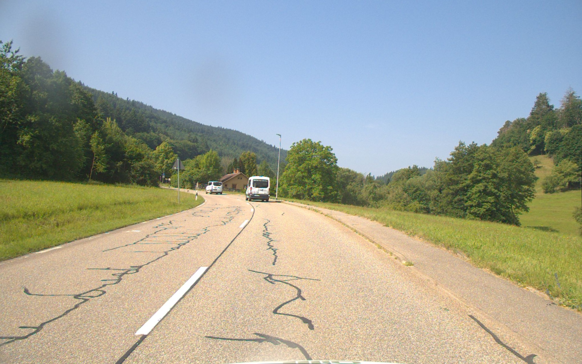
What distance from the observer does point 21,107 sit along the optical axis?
60.4 m

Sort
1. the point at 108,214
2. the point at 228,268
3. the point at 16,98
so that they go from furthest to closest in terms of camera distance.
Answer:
the point at 16,98
the point at 108,214
the point at 228,268

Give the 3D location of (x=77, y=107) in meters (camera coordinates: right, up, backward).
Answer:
(-35.73, 11.15, -79.96)

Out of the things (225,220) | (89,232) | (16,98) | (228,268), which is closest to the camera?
(228,268)

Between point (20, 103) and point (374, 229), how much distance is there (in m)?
57.1

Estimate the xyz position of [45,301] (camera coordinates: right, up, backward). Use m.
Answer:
(-3.17, -1.48, -6.20)

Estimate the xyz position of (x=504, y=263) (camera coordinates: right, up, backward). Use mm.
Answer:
(3869, -1492, -9059)

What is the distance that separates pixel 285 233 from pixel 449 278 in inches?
304

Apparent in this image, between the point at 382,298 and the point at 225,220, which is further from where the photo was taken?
the point at 225,220

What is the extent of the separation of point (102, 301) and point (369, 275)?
4258 mm

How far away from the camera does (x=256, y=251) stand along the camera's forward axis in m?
11.1

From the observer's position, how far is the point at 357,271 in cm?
867

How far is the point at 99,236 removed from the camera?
520 inches

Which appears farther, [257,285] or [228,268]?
[228,268]

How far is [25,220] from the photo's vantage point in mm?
13447

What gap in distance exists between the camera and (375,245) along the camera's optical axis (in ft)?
40.4

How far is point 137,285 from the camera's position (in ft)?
23.7

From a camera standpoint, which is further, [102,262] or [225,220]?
[225,220]

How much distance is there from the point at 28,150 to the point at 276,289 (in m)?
64.1

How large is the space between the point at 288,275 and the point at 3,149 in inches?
2418

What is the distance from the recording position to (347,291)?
23.1 feet

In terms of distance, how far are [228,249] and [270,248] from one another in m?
0.97

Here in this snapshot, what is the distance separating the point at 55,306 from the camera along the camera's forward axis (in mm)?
5855
